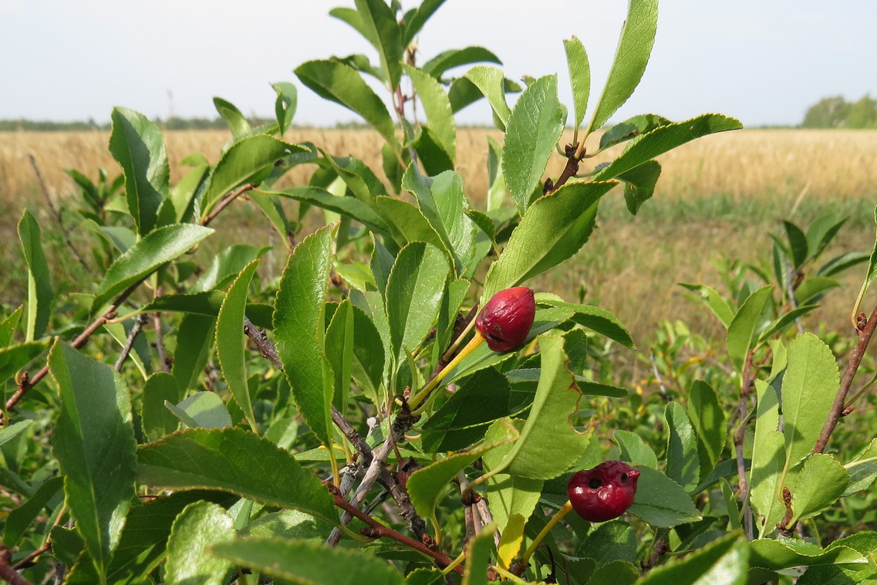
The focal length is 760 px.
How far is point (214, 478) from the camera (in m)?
0.123
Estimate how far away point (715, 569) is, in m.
0.098
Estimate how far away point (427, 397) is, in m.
0.163
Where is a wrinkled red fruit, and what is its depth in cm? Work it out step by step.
Position in the image: (603, 491)
Opposite edges: (571, 503), (640, 474)
Span in the image = sqrt((640 - 571)^2 + (503 - 474)^2) = 75 px
Actual span: about 1.5 cm
Distance from the camera = focal length * actual span / span in the image = 760 * 1.5 / 75 = 15.2 cm
